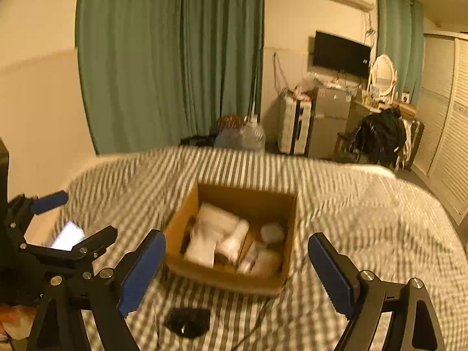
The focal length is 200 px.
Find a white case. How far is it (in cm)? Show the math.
Pixel: (294, 124)
Edge pixels: (279, 123), (309, 126)
Size in the image = √((309 - 279)² + (126 - 123)²) = 30 px
Physical size ≈ 30.6 cm
Depth = focal length · physical size / size in the image = 200 · 30.6 / 30 = 204.0 cm
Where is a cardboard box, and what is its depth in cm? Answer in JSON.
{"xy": [262, 208], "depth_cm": 43.5}
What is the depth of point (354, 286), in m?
0.071
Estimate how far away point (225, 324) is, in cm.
28.3
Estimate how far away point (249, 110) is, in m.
2.368
